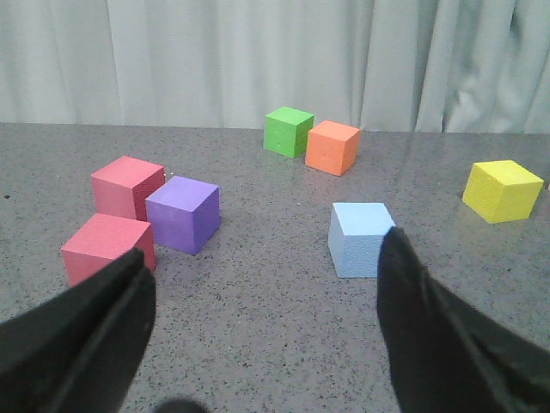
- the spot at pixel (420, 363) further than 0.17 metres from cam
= No.
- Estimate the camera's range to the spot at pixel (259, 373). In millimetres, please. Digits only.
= 357
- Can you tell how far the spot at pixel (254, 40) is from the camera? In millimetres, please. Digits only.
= 729
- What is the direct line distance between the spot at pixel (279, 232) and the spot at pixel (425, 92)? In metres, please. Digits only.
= 0.436
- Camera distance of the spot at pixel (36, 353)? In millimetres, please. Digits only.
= 65
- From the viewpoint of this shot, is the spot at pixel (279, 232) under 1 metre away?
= Yes.
